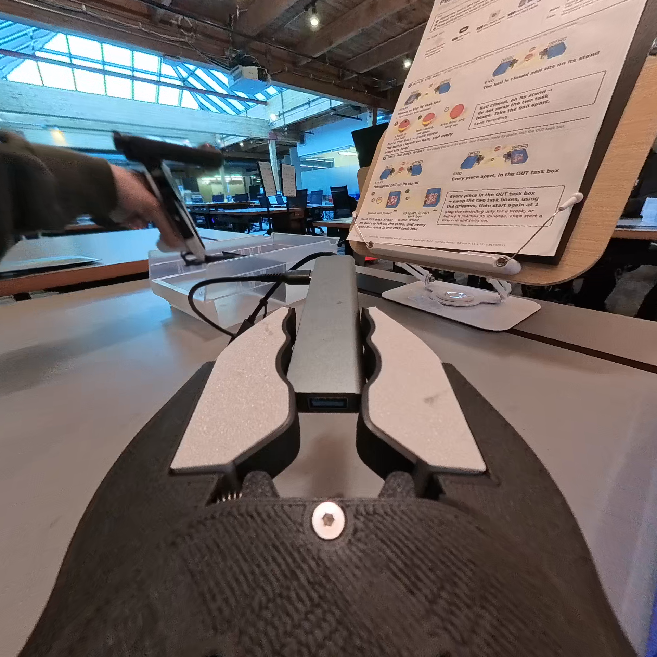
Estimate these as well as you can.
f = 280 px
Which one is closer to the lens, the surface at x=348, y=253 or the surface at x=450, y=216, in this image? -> the surface at x=450, y=216
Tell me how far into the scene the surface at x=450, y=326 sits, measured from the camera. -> 401 mm.
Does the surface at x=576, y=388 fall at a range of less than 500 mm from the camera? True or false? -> True
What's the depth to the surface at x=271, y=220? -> Somewhere near 3610 mm.
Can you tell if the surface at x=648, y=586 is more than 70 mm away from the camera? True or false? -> True
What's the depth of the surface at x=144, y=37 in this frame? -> The camera is 3949 mm from the surface at x=144, y=37.
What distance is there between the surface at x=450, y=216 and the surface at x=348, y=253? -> Approximately 2215 mm.
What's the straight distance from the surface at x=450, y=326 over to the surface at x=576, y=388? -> My estimate is 160 mm.
